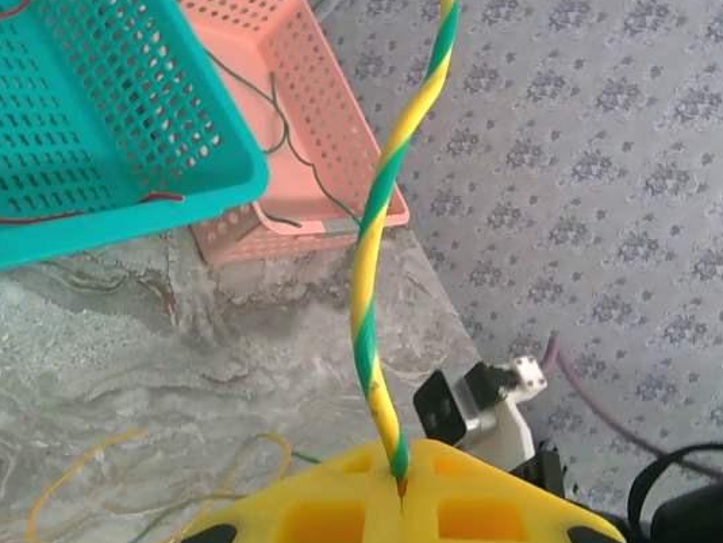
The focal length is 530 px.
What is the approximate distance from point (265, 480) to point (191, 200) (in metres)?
0.208

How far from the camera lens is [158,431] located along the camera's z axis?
345 mm

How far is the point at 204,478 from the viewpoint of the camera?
0.353m

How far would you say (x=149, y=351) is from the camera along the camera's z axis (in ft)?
1.198

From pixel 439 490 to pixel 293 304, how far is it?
420 mm

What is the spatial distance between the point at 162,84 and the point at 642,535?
0.400 m

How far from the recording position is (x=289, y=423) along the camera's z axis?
1.386 feet

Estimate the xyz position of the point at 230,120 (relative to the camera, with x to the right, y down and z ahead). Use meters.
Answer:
(-0.089, -0.103, 0.367)

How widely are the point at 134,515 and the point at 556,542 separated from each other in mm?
317

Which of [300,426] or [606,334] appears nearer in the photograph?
[300,426]

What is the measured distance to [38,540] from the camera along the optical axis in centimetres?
27.6

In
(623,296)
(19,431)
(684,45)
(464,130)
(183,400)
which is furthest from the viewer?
(464,130)

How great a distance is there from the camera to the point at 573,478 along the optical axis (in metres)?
0.731

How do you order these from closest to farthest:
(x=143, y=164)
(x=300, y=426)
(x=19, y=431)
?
(x=19, y=431)
(x=143, y=164)
(x=300, y=426)

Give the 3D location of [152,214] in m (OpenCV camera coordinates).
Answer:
(-0.110, -0.030, 0.285)

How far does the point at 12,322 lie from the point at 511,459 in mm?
287

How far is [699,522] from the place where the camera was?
8.25 inches

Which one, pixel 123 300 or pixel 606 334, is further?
pixel 606 334

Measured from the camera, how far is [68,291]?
34.5 cm

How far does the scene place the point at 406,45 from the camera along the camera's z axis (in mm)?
736

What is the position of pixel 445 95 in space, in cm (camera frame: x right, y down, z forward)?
(11.6, -24.2, 72.2)

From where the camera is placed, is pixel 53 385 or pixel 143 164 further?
pixel 143 164
